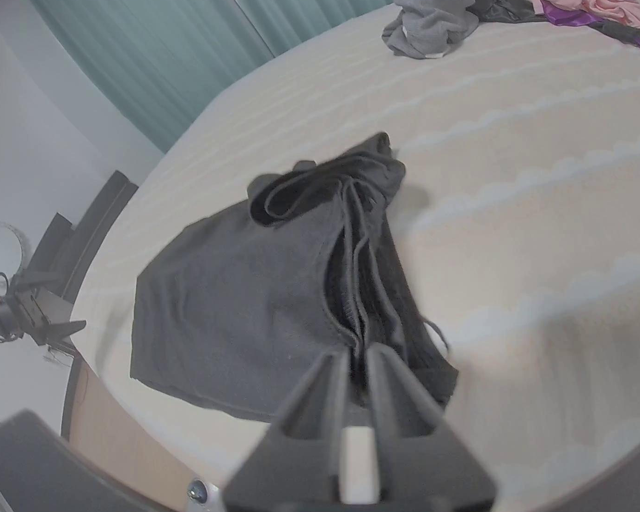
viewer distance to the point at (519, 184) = 11.5 centimeters
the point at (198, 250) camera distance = 21.0 centimeters
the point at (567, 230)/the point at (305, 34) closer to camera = the point at (567, 230)
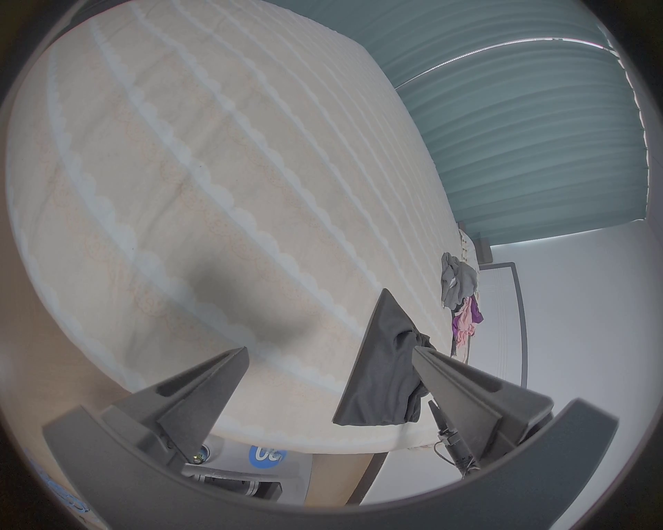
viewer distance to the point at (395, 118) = 53.5 centimeters
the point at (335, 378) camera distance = 19.0 centimeters
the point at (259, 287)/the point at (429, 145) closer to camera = the point at (259, 287)
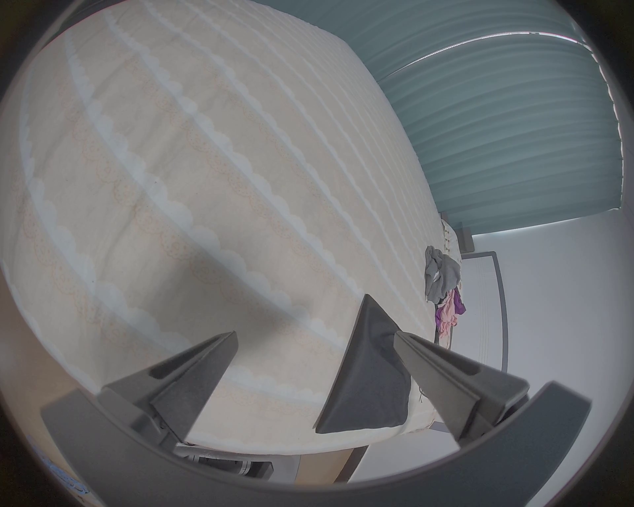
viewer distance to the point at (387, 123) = 57.4 centimeters
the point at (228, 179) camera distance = 13.6 centimeters
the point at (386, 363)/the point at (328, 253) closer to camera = the point at (328, 253)
